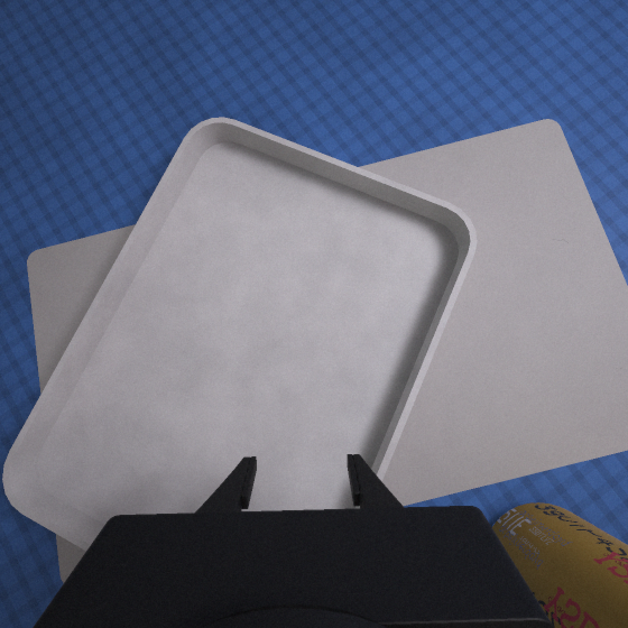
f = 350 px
Is it the point at column 42, row 202 or the point at column 603, row 467 that's farther from the camera? the point at column 42, row 202
the camera and the tray at column 245, row 338 more than 13 centimetres apart? yes
Need depth of the point at column 211, row 347 from the camera. 24.6 centimetres
How far off is the point at column 149, row 350 from whoever took this picture? 24.8 centimetres
Is the point at column 178, row 314 more distant from the camera than 20 centimetres? yes
